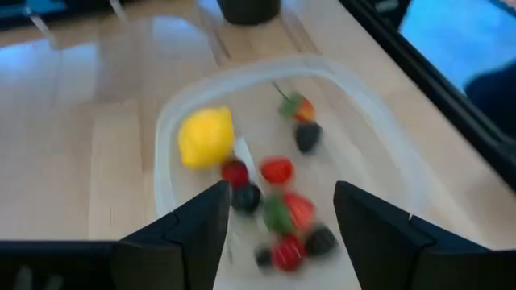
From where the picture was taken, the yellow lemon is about 19.7 cm away.
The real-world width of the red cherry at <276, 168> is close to 2.5 cm.
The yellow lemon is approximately 4.2 cm in width.
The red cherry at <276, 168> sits 19.9 cm from the camera.
